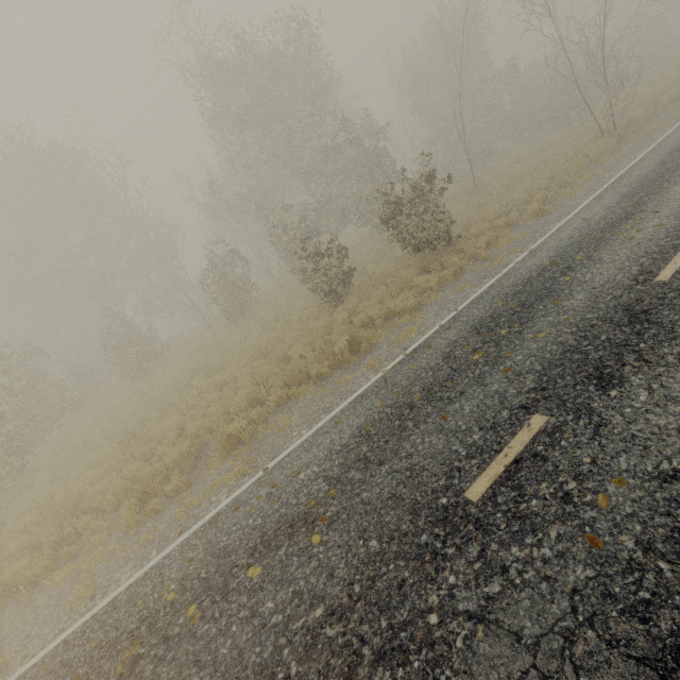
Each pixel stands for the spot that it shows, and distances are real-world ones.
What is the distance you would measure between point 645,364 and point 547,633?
3.45 meters

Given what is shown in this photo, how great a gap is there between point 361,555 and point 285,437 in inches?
153

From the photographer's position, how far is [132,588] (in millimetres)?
5492

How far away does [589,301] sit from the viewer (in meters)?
6.04

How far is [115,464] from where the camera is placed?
9945 millimetres

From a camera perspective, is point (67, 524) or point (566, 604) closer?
point (566, 604)

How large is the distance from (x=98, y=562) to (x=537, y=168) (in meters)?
23.9

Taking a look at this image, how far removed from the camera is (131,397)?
57.3ft

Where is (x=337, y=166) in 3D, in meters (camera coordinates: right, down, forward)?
(-0.15, -10.10, 19.77)

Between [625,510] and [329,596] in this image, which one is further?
[329,596]

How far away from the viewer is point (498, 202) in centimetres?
1622

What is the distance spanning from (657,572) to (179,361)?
836 inches

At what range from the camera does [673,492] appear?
3.06 meters

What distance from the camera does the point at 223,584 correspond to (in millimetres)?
4574

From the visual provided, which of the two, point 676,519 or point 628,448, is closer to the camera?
point 676,519

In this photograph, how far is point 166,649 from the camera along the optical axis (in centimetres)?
414

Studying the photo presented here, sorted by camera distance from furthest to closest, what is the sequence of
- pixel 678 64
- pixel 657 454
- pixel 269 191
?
1. pixel 678 64
2. pixel 269 191
3. pixel 657 454

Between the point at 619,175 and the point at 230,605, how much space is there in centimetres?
1542

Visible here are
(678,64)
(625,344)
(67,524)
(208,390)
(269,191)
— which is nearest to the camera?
(625,344)

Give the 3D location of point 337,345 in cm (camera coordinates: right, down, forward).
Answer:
(-7, 16, 933)

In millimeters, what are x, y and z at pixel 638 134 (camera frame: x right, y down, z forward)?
(13306, -9179, 15180)

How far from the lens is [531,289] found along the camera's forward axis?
7.44 meters
